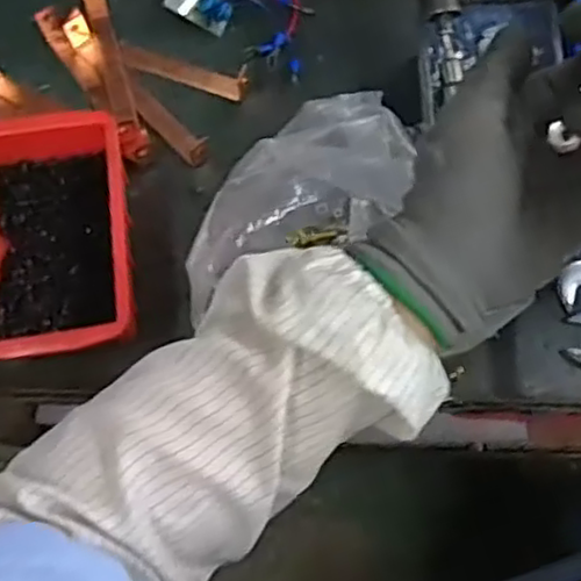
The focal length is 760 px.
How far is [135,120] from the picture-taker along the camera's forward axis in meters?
0.528

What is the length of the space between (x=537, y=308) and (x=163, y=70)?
1.010 ft

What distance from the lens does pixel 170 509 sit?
0.328 meters

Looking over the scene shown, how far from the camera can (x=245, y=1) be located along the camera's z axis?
54.5 cm

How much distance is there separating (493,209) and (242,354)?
125 mm

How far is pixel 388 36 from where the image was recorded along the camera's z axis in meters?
0.549

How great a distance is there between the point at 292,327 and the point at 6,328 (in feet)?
0.779

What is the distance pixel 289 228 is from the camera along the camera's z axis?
49.8cm

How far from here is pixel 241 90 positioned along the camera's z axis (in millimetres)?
533

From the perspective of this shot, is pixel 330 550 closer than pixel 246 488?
No

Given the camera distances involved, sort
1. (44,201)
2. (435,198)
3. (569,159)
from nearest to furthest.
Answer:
(435,198), (569,159), (44,201)

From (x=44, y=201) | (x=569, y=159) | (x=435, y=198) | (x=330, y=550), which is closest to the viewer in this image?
(x=435, y=198)

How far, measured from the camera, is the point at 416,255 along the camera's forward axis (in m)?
0.318

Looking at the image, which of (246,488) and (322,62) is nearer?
(246,488)

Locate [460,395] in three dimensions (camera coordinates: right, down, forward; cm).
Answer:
(10.5, 6.3, 46.8)

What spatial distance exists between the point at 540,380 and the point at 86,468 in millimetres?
281

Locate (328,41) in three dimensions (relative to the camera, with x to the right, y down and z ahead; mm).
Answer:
(28, -184, 550)

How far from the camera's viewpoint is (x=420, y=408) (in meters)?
0.317

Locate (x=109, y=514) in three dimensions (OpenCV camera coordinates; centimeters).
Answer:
(-7.1, 8.7, 31.5)

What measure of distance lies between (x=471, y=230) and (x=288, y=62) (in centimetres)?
27.0

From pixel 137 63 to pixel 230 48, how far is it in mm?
67

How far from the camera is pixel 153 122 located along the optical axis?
0.529m

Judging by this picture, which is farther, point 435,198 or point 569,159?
point 569,159
